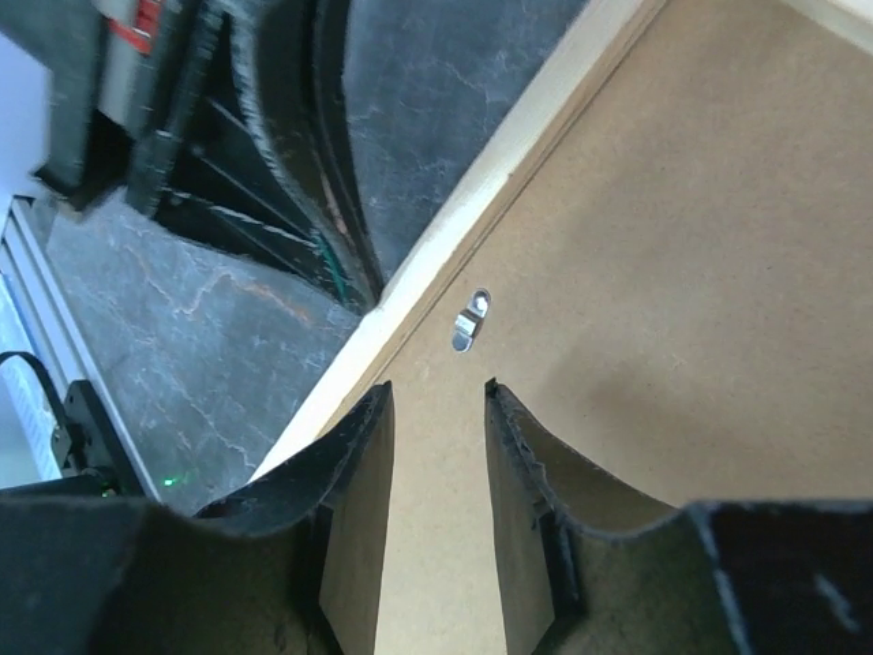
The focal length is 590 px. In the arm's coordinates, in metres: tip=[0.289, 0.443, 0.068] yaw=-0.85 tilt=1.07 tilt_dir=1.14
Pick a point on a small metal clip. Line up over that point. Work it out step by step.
Small metal clip: pixel (469, 321)
Going straight down, the gripper lands at: (544, 386)
Gap right in the image ≈ -0.027 m
Gap up in the image ≈ 0.022 m
Image right, in the arm's axes = (cos(yaw), sin(yaw)) = (cos(-0.85), sin(-0.85)) = (0.660, -0.751)
Image up, in the arm's axes = (-sin(yaw), cos(yaw)) = (0.751, 0.660)
Move = gap right × image right + gap up × image up = -0.027 × (0.660, -0.751) + 0.022 × (0.751, 0.660) = (-0.001, 0.035) m
Target = tip + move = (0.289, 0.443) + (-0.001, 0.035) = (0.288, 0.478) m
Length of the move = √((-0.001)² + 0.035²) = 0.035 m
Lined up to begin with (within 0.02 m)? 0.035 ≥ 0.02, so no
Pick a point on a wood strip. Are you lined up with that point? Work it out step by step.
Wood strip: pixel (602, 40)
Going straight down, the gripper lands at: (544, 386)
Gap right in the image ≈ 0.030 m
Gap up in the image ≈ 0.098 m
Image right, in the arm's axes = (cos(yaw), sin(yaw)) = (cos(-0.85), sin(-0.85)) = (0.660, -0.751)
Image up, in the arm's axes = (-sin(yaw), cos(yaw)) = (0.751, 0.660)
Move = gap right × image right + gap up × image up = 0.030 × (0.660, -0.751) + 0.098 × (0.751, 0.660) = (0.093, 0.042) m
Target = tip + move = (0.289, 0.443) + (0.093, 0.042) = (0.382, 0.485) m
Length of the move = √(0.093² + 0.042²) = 0.102 m
Lined up (within 0.02 m)? 0.102 ≥ 0.02, so no
